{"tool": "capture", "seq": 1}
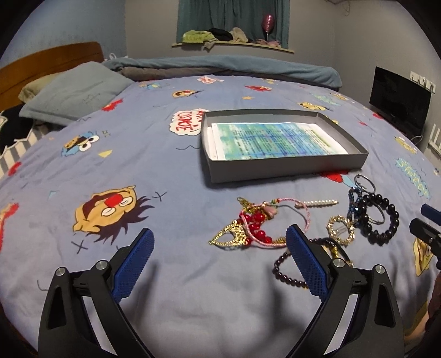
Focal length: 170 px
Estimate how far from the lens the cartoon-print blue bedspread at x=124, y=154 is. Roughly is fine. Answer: roughly 275 millimeters
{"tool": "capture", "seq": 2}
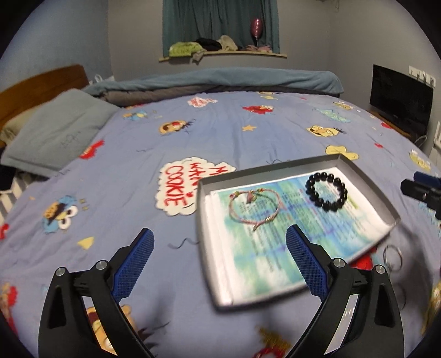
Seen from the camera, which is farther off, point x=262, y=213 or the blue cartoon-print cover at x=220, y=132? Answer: the blue cartoon-print cover at x=220, y=132
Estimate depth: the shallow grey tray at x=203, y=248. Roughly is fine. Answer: roughly 178 millimeters
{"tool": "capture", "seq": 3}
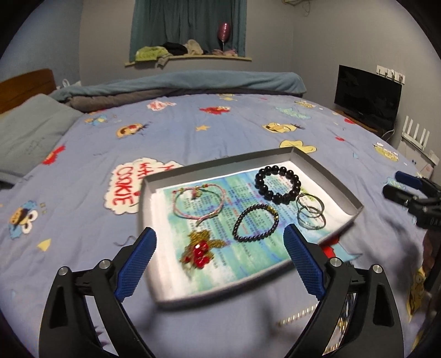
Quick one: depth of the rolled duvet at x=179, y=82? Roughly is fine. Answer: roughly 883 millimeters
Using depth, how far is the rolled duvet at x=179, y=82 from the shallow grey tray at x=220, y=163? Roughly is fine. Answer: roughly 860 millimeters
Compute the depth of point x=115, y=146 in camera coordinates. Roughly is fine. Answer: roughly 402 millimeters
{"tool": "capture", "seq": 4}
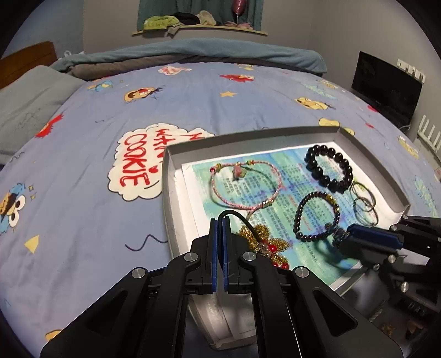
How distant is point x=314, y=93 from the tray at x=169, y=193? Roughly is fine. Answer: roughly 626 millimeters
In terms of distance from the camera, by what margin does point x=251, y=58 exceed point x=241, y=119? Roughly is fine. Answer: roughly 491 millimeters
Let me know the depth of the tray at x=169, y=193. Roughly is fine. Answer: roughly 149 millimeters
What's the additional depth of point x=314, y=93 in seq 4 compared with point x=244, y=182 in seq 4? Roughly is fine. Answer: roughly 309 millimeters
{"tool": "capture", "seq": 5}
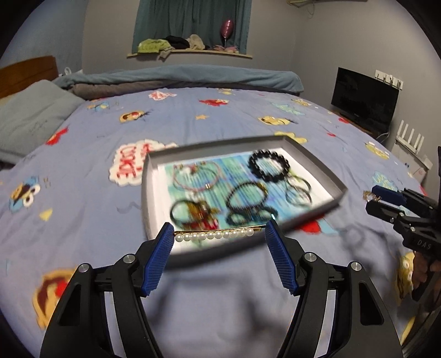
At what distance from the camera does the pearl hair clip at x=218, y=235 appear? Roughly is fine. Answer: roughly 117 millimeters
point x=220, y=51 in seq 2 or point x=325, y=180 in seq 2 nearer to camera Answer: point x=325, y=180 in seq 2
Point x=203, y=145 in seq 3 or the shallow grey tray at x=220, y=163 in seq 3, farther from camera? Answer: point x=203, y=145 in seq 3
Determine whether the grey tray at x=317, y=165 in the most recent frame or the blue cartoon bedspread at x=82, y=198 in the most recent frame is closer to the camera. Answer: the blue cartoon bedspread
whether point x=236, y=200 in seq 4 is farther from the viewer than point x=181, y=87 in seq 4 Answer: no
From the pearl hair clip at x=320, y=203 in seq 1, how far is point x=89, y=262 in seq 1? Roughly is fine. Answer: roughly 272 millimeters
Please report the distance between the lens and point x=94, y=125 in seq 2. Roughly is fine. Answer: roughly 592 millimeters
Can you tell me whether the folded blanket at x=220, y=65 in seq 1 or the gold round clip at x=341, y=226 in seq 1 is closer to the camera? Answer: the gold round clip
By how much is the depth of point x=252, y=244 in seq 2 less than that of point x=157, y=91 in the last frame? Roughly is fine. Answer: 595 millimeters
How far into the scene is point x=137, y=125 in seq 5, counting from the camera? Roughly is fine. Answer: roughly 442 millimeters
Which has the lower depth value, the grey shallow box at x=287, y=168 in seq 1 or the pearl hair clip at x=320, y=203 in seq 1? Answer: the pearl hair clip
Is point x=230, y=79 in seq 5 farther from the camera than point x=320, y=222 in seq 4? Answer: yes
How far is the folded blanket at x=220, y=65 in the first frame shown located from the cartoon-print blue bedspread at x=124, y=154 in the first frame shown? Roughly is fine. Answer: roughly 995 millimeters
